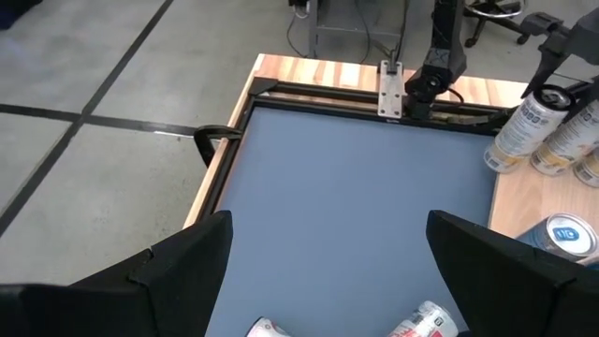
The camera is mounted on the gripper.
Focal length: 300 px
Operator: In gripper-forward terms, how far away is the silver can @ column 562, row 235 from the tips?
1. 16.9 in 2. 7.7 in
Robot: 2
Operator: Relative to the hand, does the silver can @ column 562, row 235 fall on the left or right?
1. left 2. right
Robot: 2
